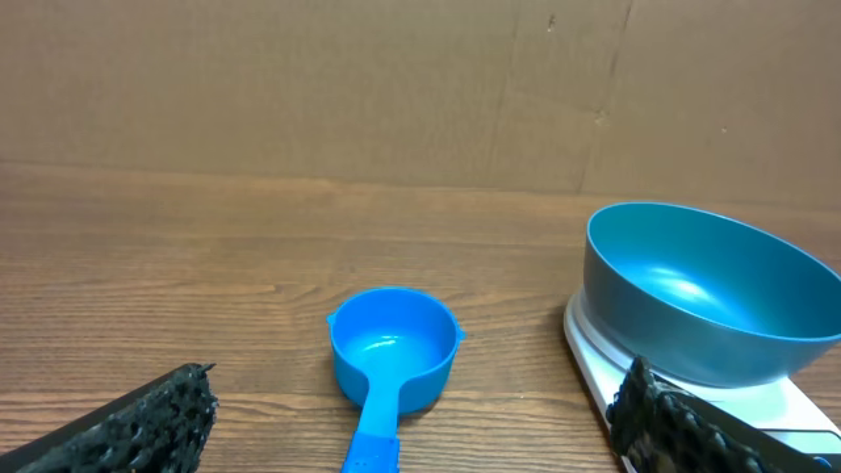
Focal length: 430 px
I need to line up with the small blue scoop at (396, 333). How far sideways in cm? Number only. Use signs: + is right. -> -2
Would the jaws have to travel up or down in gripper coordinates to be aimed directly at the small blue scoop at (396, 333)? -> down
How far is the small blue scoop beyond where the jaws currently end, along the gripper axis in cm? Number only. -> 19
